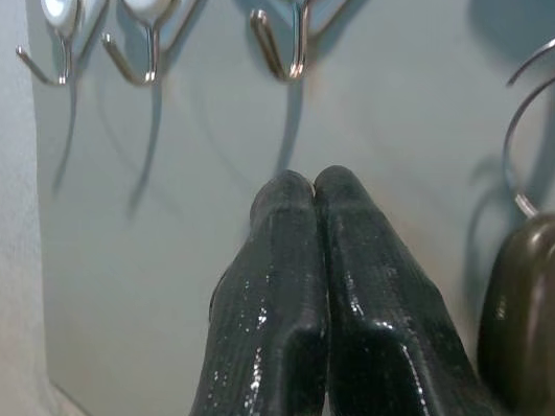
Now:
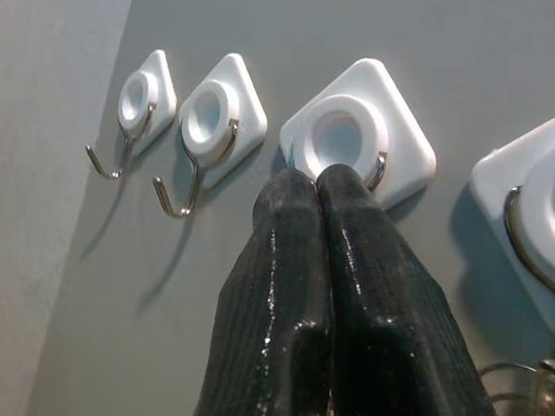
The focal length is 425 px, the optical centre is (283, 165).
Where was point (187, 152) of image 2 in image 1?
[133, 14]
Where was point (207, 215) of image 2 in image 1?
[174, 79]
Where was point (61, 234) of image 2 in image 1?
[24, 178]
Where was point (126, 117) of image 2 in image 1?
[54, 13]
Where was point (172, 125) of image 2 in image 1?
[109, 1]
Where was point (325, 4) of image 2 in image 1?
out of view
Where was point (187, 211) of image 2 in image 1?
[152, 77]
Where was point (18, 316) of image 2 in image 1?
[7, 278]
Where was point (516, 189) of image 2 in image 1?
out of view
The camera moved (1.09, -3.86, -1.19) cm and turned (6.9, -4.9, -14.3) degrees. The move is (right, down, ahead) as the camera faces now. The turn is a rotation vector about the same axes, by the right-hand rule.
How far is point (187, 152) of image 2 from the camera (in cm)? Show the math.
Same point in image 1: (133, 14)
Lens distortion: small
With the camera's turn undone = (133, 14) rotated by (-6.9, 4.9, 14.3) degrees = (210, 46)
Disparity in y = 46 − 152 = -106 px
Pixels from centre = 46 − 165 = -119 px
Depth = (focal length × move down − pixels from centre × move ahead) / disparity = (425 × (-3.86) − (-119) × (-1.19)) / (-106) = (-1640.5 − 141.61) / (-106) = -1782.11 / (-106) = 16.8 cm
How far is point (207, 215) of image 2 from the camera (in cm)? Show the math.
Same point in image 1: (174, 79)
Lens distortion: small
With the camera's turn undone = (174, 79) rotated by (-6.9, 4.9, 14.3) degrees = (231, 113)
Disparity in y = 113 − 215 = -102 px
Pixels from centre = 113 − 165 = -52 px
Depth = (focal length × move down − pixels from centre × move ahead) / disparity = (425 × (-3.86) − (-52) × (-1.19)) / (-102) = (-1640.5 − 61.88) / (-102) = -1702.38 / (-102) = 16.7 cm
